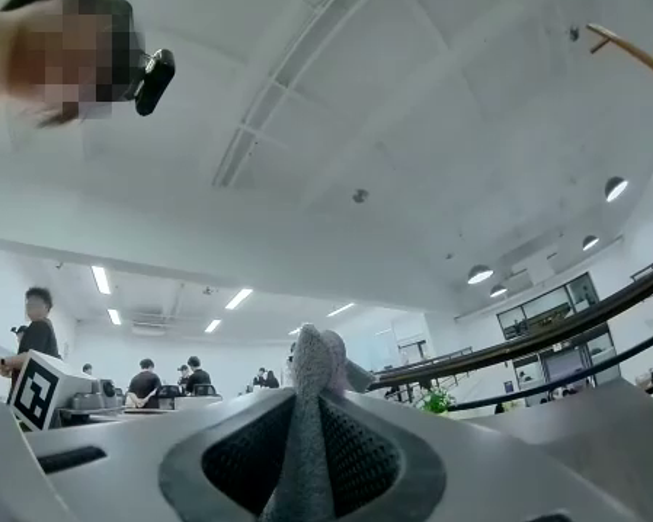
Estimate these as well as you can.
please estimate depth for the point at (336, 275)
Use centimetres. 340 cm
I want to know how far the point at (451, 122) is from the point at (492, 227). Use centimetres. 312 cm
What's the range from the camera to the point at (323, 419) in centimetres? 9 cm
